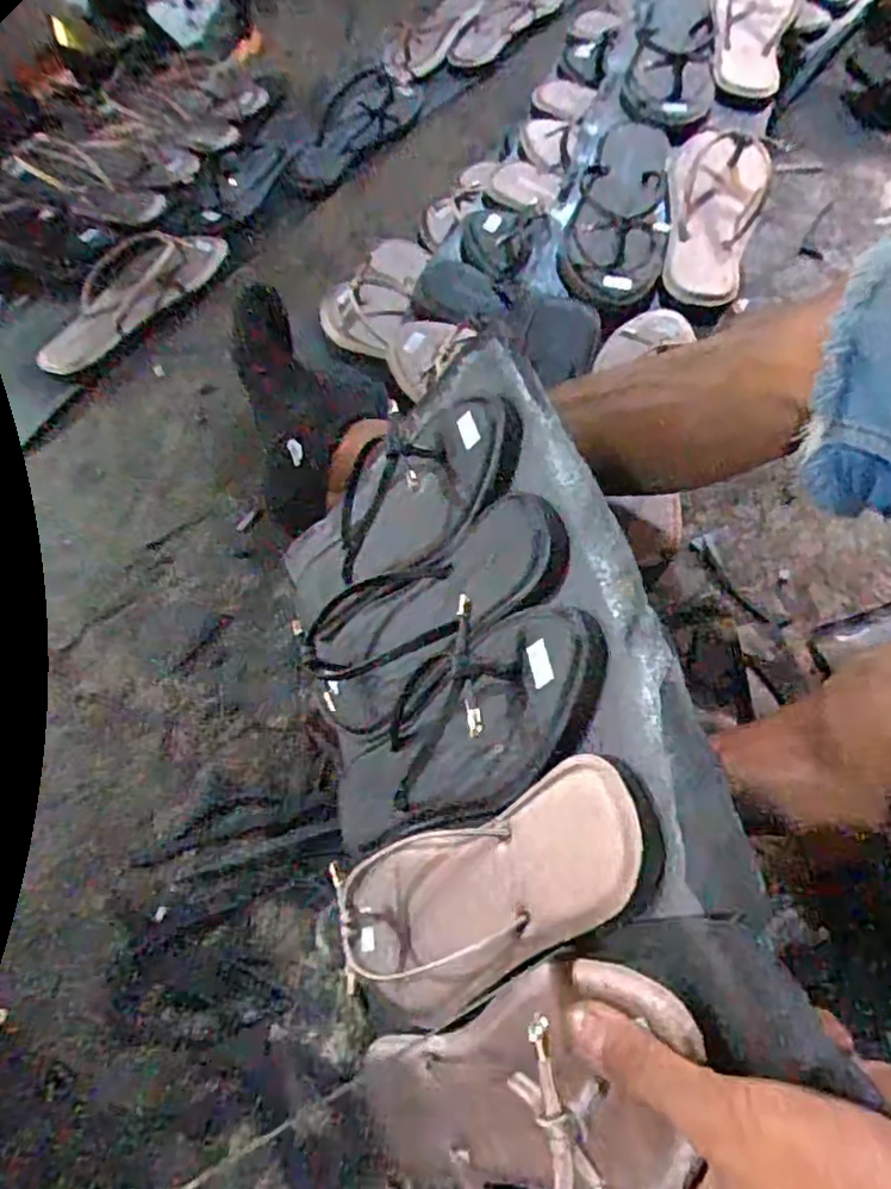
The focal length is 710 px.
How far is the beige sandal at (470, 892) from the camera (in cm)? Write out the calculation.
Opposite edges: (349, 976), (632, 792)
True size ≈ 16.8 cm
Apparent size = sqrt((632 - 349)^2 + (976 - 792)^2) = 338 px
Distance = focal length * true size / apparent size = 710 * 16.8 / 338 = 35.3 cm
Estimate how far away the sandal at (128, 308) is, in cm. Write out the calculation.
Opposite edges: (38, 368), (220, 238)
True size ≈ 25.0 cm
Apparent size = sqrt((220 - 38)^2 + (368 - 238)^2) = 224 px
Distance = focal length * true size / apparent size = 710 * 25.0 / 224 = 79.2 cm
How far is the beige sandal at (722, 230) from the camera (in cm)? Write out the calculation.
Opposite edges: (734, 130), (683, 305)
True size ≈ 17.4 cm
Apparent size = sqrt((734 - 683)^2 + (305 - 130)^2) = 182 px
Distance = focal length * true size / apparent size = 710 * 17.4 / 182 = 67.9 cm
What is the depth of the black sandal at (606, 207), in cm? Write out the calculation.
Opposite edges: (646, 125), (596, 308)
True size ≈ 18.3 cm
Apparent size = sqrt((646 - 596)^2 + (308 - 125)^2) = 190 px
Distance = focal length * true size / apparent size = 710 * 18.3 / 190 = 68.4 cm
